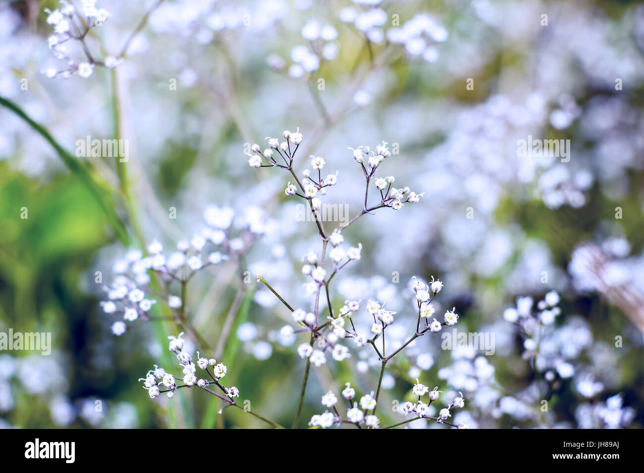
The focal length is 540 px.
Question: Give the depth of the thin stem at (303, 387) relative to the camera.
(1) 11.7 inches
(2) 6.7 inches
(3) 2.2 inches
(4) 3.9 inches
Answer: 1

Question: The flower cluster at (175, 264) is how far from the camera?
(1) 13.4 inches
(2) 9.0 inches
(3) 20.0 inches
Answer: 1

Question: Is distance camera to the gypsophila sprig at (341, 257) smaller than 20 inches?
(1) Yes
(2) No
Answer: 1

